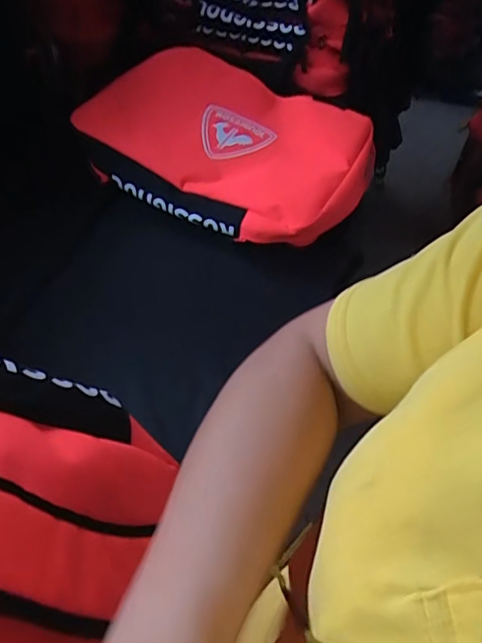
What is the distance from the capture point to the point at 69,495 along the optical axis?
373mm

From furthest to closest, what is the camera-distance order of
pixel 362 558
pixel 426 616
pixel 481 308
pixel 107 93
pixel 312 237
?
pixel 107 93 → pixel 312 237 → pixel 481 308 → pixel 362 558 → pixel 426 616

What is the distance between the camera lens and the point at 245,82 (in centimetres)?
104.5

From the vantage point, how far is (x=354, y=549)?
0.686 ft

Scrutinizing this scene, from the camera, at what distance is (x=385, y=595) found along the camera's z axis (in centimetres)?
19.3

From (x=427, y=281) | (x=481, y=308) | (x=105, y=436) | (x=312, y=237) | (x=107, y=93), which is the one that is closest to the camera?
(x=481, y=308)

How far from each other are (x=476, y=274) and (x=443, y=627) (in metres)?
0.159

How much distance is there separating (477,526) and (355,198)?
78.9cm

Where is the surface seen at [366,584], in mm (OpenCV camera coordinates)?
(49, 102, 200)

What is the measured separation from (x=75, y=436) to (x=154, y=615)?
0.239m

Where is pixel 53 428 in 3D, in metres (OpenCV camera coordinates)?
(-0.153, 0.087, 0.421)

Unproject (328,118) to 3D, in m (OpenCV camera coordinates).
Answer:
(0.172, -0.399, 1.013)

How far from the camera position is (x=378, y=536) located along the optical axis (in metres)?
0.204

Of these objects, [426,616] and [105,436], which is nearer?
[426,616]

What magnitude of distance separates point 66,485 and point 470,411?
0.952 feet

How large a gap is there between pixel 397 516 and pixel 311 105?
989mm

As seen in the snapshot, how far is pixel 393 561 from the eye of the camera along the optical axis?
19.7 centimetres

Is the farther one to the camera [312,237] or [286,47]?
[286,47]

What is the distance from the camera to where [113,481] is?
1.415ft

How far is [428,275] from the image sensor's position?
0.280 metres

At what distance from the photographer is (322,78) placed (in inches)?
42.53
